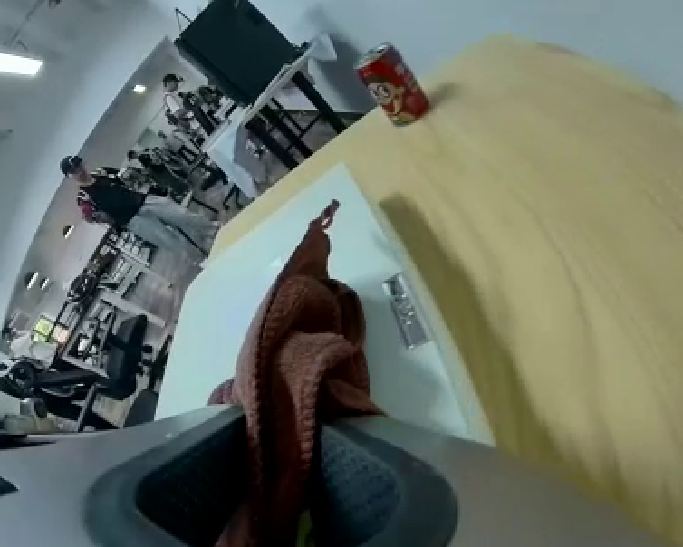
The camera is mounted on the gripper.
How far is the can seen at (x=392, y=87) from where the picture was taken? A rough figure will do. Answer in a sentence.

Along the camera's viewing axis, the can seen at (x=392, y=87) is 27 centimetres out.

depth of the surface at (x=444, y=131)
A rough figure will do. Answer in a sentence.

The distance from the camera to the surface at (x=444, y=131) comes out to 26 centimetres.

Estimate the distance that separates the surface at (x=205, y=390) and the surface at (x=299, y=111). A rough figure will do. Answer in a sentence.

The actual distance between the surface at (x=205, y=390) and the surface at (x=299, y=111) is close to 359 centimetres.

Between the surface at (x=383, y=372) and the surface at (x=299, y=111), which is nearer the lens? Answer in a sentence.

In this photo, of the surface at (x=299, y=111) and the surface at (x=383, y=372), the one closer to the camera is the surface at (x=383, y=372).

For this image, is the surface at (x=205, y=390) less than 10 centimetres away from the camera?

nope

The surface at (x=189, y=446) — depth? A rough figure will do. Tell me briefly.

The scene depth at the surface at (x=189, y=446) is 6 centimetres.

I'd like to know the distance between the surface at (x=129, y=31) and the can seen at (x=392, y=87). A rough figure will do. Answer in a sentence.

The 3D distance between the surface at (x=129, y=31) and the can seen at (x=392, y=87) comes to 496 centimetres.

